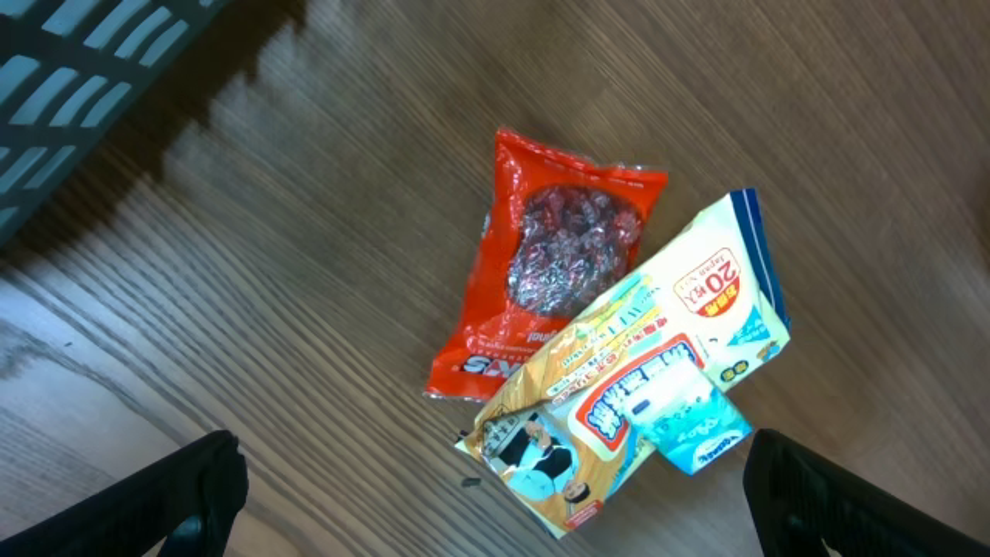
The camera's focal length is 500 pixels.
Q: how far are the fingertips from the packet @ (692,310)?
22.1 cm
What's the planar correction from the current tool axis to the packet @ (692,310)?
right by 11.2 cm; down by 6.9 cm
